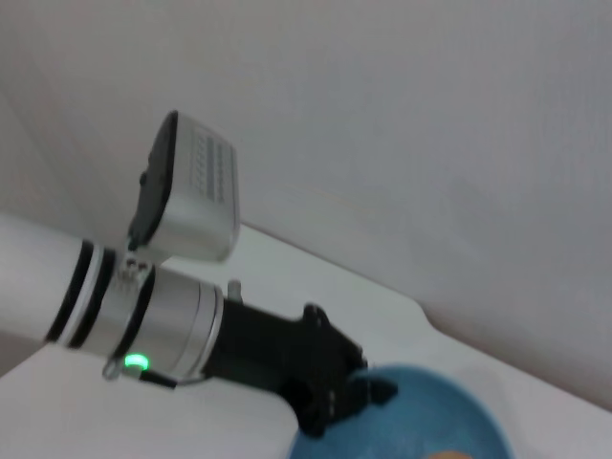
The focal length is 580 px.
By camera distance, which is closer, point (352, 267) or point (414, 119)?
point (414, 119)

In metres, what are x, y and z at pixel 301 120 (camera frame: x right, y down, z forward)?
(-0.011, -0.110, 0.581)

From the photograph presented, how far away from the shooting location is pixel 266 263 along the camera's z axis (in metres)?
0.767

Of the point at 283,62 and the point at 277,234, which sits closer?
the point at 283,62

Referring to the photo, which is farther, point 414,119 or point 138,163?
point 138,163

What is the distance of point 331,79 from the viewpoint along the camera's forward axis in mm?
512

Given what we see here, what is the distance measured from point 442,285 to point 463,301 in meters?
0.025

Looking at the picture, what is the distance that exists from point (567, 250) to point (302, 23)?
0.926 ft

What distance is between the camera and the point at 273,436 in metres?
0.540

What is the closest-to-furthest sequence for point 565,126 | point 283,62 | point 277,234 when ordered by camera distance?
point 565,126, point 283,62, point 277,234

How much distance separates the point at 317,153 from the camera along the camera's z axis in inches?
23.43

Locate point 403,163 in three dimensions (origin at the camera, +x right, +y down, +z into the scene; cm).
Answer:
(8.0, -6.0, 51.4)

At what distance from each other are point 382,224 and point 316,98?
0.473 ft

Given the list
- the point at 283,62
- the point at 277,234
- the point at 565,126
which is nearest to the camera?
the point at 565,126

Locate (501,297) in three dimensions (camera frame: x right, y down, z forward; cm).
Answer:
(17.2, 6.1, 52.9)

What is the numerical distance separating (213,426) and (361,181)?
0.281m

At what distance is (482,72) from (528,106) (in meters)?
0.039

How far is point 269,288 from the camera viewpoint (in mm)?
722

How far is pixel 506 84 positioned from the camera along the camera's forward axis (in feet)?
1.289

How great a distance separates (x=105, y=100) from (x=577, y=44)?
2.326 ft

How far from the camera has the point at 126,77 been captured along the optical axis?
30.80 inches

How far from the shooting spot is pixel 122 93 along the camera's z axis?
2.684 feet

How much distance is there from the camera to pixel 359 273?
2.236ft
